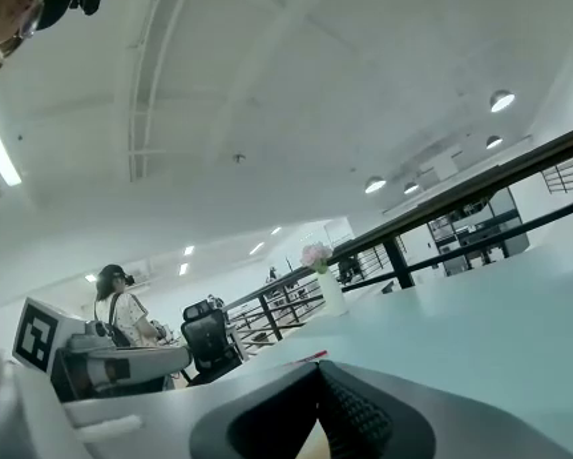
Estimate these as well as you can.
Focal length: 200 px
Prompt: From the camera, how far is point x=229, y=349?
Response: 186.6 centimetres

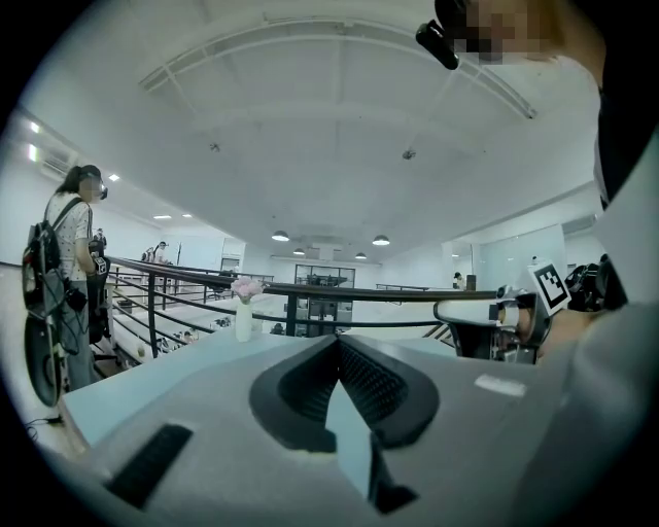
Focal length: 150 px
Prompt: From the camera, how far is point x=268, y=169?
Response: 319.6 centimetres

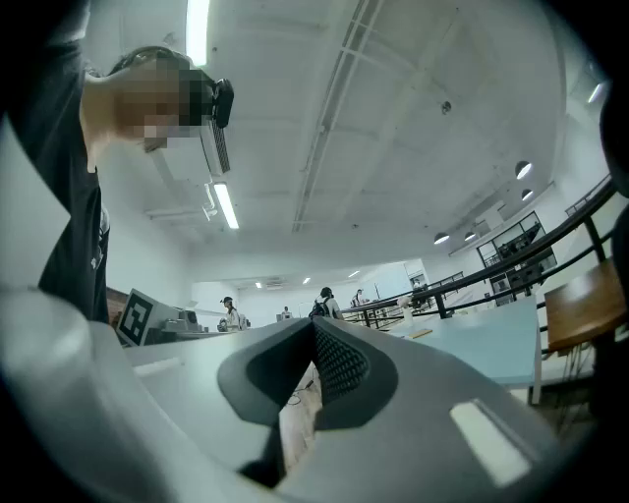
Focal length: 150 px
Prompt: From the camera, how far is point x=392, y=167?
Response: 286.6 centimetres

